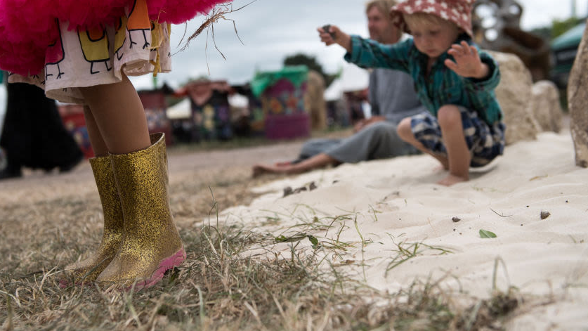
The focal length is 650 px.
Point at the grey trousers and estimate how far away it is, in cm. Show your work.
Pixel: (360, 145)
Endpoints: (299, 152), (416, 150)
Apparent span = √((416 − 299)² + (152 − 150)²) = 117 px
Actual span ≈ 51.1 cm
Depth = focal length × actual span ÷ apparent span = 650 × 51.1 ÷ 117 = 283.9 cm
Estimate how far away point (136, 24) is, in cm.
130.9
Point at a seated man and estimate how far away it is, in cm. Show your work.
Pixel: (381, 120)
Endpoints: (333, 164), (396, 2)
Apparent span = √((396 − 333)² + (164 − 2)²) = 174 px
Actual span ≈ 76.7 cm
Depth = focal length × actual span ÷ apparent span = 650 × 76.7 ÷ 174 = 286.5 cm
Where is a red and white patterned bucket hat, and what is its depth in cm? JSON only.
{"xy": [438, 0], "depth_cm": 197.5}
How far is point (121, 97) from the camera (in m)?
1.38
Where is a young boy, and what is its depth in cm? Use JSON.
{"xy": [440, 74], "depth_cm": 200.3}
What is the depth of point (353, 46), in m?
2.03
